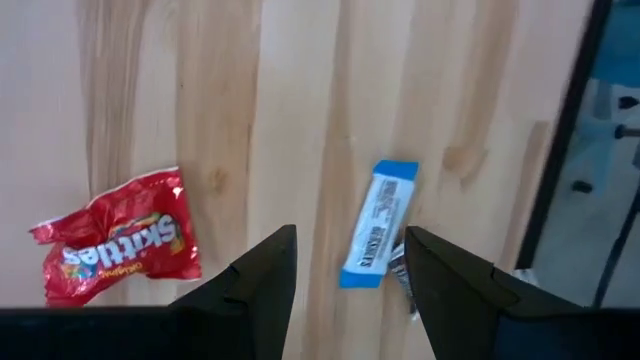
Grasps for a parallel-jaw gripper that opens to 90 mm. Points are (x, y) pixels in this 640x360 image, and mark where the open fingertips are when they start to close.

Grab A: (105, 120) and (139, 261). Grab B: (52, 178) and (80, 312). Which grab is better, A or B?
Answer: B

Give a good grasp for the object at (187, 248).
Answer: [[75, 163], [101, 309]]

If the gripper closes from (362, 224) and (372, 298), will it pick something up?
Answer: No

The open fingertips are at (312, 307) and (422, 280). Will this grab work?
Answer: No

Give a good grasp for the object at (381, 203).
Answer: [[329, 204], [433, 196]]

